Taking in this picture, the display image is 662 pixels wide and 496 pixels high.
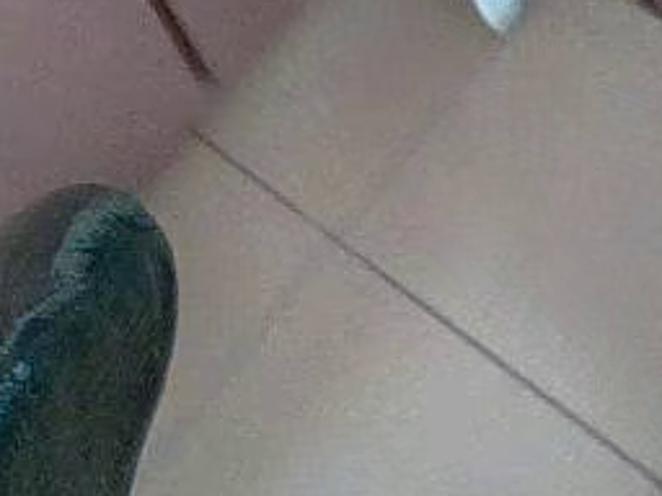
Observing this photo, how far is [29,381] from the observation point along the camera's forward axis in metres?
0.07

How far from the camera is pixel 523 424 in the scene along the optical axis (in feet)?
2.46

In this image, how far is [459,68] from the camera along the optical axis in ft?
2.68

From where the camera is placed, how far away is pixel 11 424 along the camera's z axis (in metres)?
0.07

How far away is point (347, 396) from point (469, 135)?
0.726 feet

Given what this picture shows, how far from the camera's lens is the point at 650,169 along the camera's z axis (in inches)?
30.29

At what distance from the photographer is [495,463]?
747 mm

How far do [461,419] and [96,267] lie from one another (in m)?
0.69

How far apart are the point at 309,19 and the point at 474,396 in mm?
333

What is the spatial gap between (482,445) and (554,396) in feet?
0.21

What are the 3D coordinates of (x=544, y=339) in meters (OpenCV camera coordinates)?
(0.157, 0.068, 0.760)

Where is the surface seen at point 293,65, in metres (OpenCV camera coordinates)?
(-0.031, -0.148, 0.843)

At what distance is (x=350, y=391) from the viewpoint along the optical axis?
30.78 inches

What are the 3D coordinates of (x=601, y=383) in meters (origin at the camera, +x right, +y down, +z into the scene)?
(0.195, 0.099, 0.744)

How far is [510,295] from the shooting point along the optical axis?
2.535ft

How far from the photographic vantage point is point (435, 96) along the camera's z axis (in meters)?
0.82
